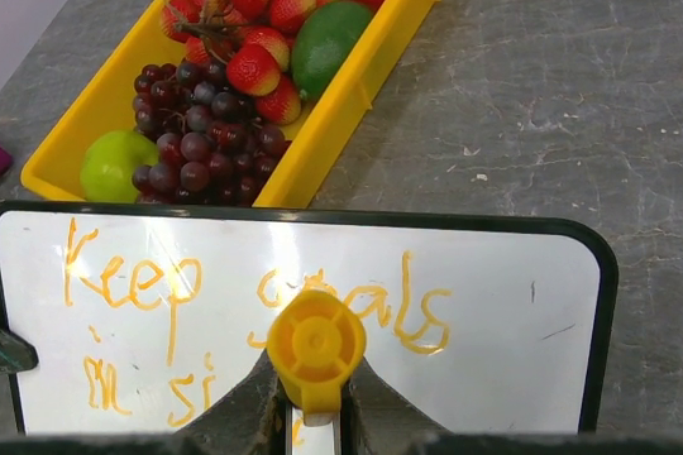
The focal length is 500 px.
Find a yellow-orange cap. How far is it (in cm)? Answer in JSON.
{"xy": [315, 341], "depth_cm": 8.5}
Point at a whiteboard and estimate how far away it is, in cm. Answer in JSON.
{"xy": [147, 311], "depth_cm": 23.9}
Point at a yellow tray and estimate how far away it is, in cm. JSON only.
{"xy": [101, 109], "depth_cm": 44.6}
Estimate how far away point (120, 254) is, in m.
0.237
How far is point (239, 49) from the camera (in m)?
0.404
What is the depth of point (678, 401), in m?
0.259
